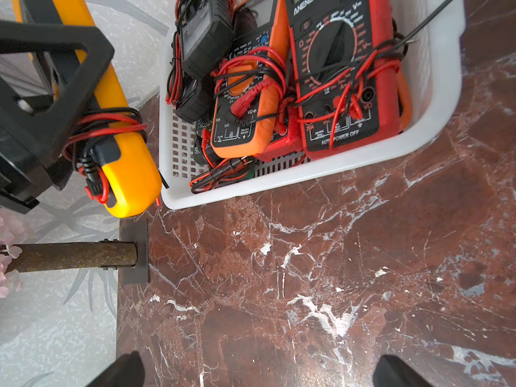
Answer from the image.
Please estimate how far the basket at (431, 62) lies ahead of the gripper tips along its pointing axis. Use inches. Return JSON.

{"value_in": 5}

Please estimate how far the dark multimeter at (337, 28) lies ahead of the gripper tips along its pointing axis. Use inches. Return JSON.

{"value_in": 8}

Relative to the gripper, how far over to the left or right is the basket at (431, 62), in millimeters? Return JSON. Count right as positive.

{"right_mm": 112}

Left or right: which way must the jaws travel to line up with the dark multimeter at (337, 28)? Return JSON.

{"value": "right"}

